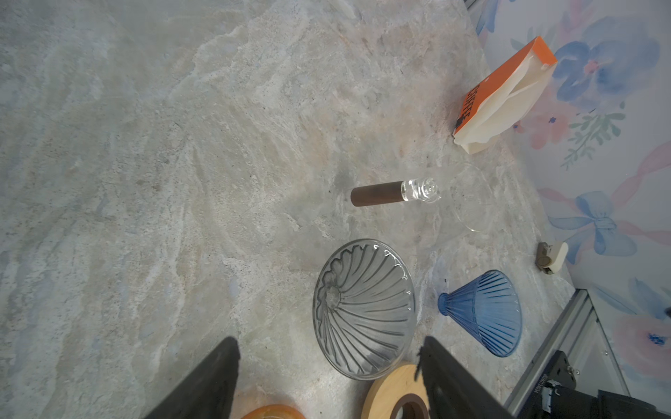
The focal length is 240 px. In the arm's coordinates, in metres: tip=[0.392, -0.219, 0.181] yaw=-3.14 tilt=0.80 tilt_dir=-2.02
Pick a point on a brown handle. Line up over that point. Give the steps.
Brown handle: pixel (378, 194)
Going straight down, the gripper lands at: (261, 303)
Error right in the picture ≈ 0.109 m
Error up in the picture ≈ 0.108 m
Picture right, in the arm's axes = (cos(yaw), sin(yaw)) = (cos(-3.14), sin(-3.14)) = (-1.000, -0.002)
Picture up, in the arm's axes = (-sin(yaw), cos(yaw)) = (0.002, -1.000)
Move = error right × picture right + error up × picture up = 0.109 × (-1.000, -0.002) + 0.108 × (0.002, -1.000) = (-0.109, -0.108) m
Goal = tip + move = (0.392, -0.219) + (-0.109, -0.108) = (0.283, -0.327) m
Distance to move = √((-0.109)² + (-0.108)²) = 0.153 m
Lined up to begin with (within 0.02 m)? 0.153 ≥ 0.02, so no
